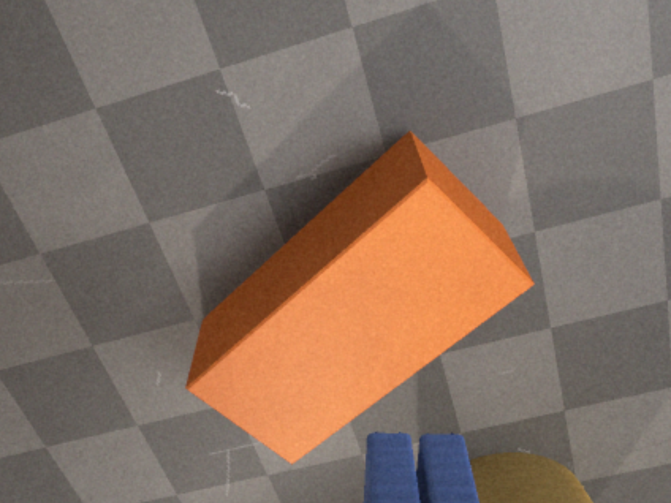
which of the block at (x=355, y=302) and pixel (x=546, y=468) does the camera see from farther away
Pixel (x=546, y=468) lies farther out.
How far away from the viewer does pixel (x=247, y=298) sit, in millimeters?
Approximately 161 millimeters.
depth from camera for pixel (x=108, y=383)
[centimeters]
About 18.6 centimeters.
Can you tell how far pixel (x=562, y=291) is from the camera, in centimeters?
Roughly 17.6 centimeters.
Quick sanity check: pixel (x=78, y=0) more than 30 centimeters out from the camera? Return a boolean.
false
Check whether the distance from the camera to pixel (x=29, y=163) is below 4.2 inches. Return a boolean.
false
